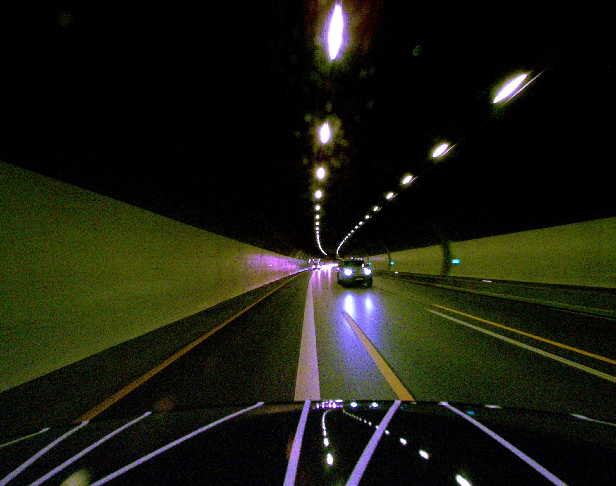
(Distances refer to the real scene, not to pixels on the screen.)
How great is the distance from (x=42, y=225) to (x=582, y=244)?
1874 centimetres

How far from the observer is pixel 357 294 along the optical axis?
564 inches

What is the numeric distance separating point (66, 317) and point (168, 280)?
134 inches

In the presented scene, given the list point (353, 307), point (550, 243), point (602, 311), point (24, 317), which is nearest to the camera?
point (24, 317)

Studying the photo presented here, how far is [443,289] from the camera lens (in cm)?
1416

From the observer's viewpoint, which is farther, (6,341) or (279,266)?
(279,266)

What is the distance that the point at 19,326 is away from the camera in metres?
3.75

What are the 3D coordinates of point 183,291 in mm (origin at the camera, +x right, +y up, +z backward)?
(-4082, -1622, -8631)

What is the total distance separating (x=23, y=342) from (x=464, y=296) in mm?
14385

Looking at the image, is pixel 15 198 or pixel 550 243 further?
pixel 550 243

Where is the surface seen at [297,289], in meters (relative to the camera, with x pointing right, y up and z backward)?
(-0.70, -3.20, -17.89)

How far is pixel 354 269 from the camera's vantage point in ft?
63.3

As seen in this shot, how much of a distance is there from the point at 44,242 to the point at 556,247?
19.4 metres

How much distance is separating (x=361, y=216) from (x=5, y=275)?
34088 mm

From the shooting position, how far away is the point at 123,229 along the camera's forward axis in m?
5.92

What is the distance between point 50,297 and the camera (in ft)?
14.0

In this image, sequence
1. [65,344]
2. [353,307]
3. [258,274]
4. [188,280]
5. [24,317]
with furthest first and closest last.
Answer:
1. [258,274]
2. [353,307]
3. [188,280]
4. [65,344]
5. [24,317]

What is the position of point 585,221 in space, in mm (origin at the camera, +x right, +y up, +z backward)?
(12446, 928, -12043)

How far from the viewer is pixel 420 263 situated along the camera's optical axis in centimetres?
3118

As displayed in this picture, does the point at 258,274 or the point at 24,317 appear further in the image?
the point at 258,274

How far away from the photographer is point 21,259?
12.8 feet

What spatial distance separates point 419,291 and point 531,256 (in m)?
6.78

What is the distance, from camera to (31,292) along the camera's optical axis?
4.00 m
